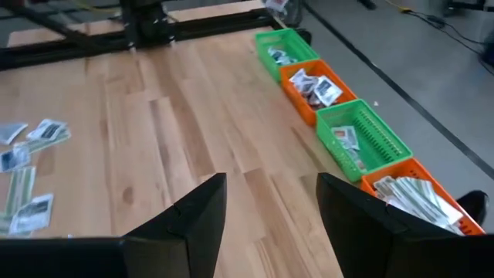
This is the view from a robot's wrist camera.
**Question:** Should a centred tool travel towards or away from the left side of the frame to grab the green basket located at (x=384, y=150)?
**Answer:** away from

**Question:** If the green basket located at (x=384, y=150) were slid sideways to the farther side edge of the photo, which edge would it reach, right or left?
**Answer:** left

